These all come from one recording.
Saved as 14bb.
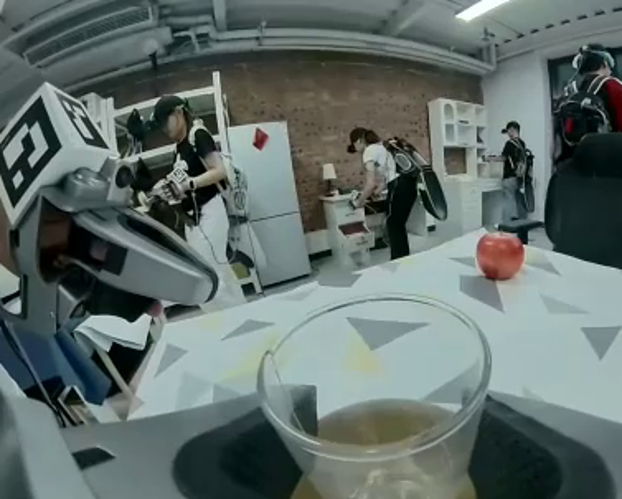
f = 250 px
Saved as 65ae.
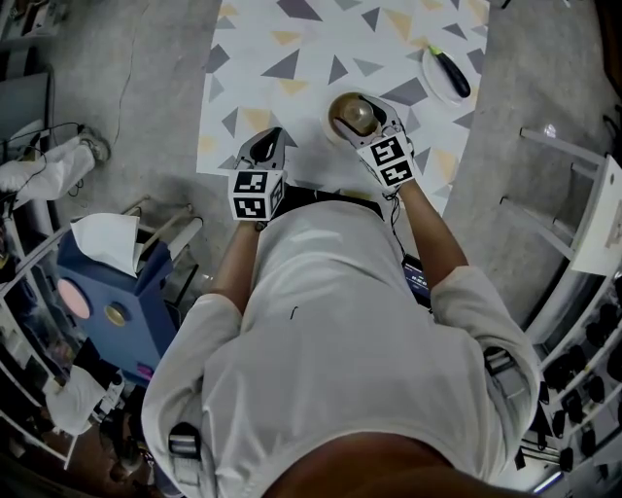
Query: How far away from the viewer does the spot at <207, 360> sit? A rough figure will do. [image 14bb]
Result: About 0.3 metres.
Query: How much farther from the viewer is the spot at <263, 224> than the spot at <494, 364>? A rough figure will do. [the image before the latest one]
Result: 2.3 metres, approximately.
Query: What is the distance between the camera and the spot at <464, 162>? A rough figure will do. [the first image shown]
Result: It's about 3.3 metres away.
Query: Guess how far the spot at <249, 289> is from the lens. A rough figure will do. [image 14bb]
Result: The camera is 2.6 metres from the spot at <249, 289>.
